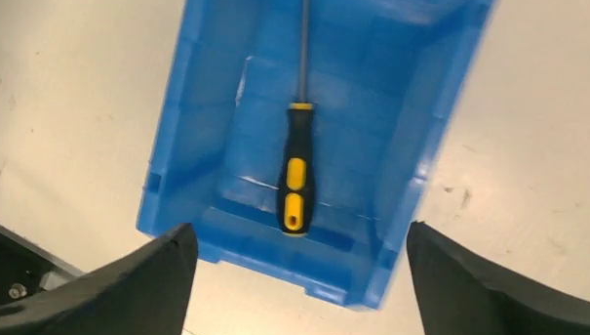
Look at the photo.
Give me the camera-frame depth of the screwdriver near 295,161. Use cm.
32.8
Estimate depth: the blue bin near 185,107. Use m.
0.246
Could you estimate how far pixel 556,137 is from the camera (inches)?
12.5
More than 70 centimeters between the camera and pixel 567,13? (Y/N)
N
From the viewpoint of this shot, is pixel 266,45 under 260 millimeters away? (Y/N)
N
